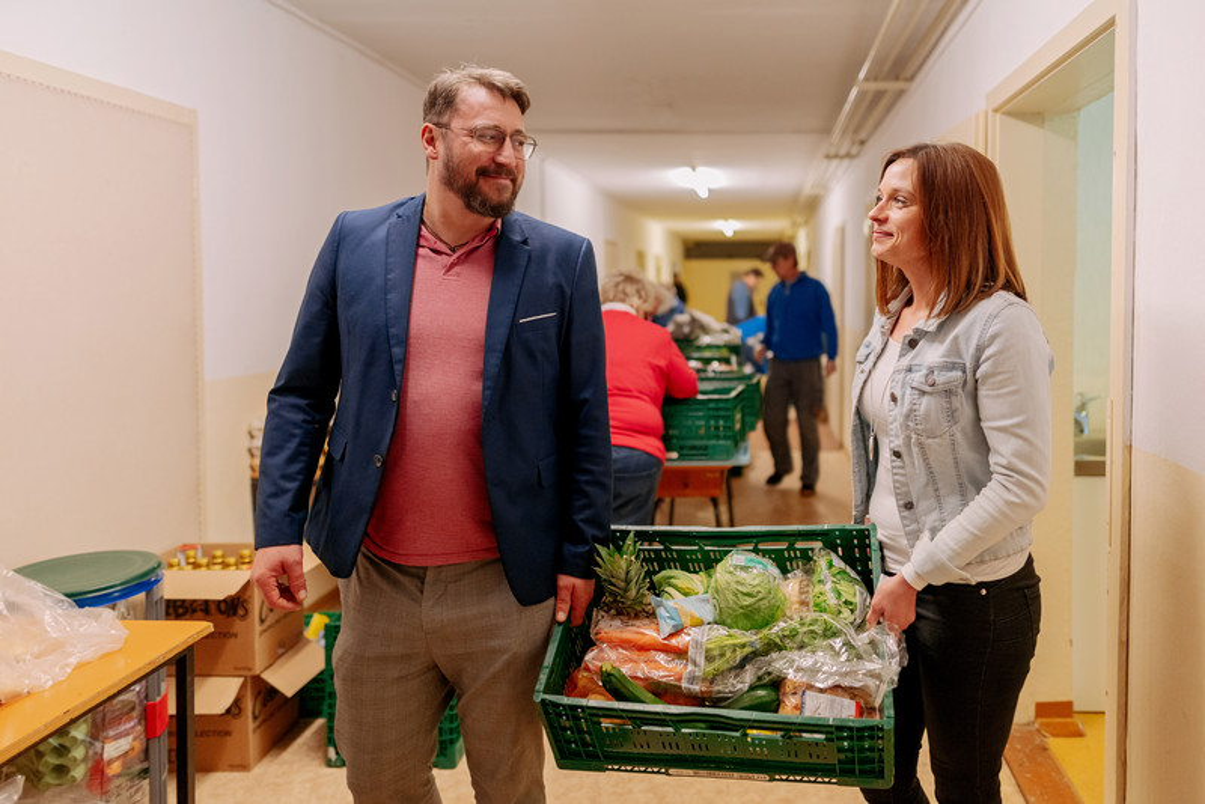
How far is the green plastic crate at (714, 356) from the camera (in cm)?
593.8
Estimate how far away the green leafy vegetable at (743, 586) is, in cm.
158.2
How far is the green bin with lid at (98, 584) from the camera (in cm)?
243.0
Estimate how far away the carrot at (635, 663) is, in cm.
153.2
